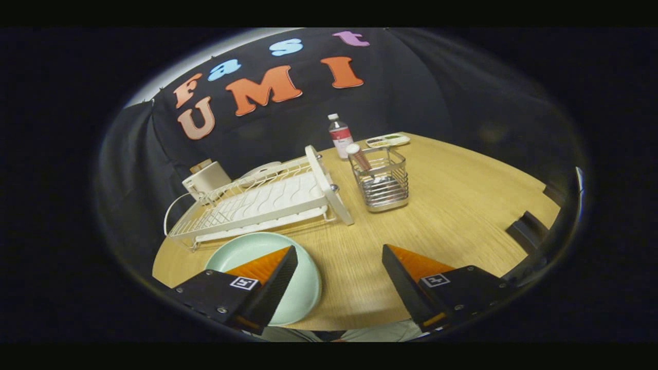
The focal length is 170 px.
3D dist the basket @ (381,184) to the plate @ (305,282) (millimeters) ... 208
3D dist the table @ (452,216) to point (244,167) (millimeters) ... 927
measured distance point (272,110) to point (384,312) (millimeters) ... 871
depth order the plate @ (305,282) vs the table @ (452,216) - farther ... table
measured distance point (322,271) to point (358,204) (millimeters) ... 162
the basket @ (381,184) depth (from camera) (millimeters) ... 276
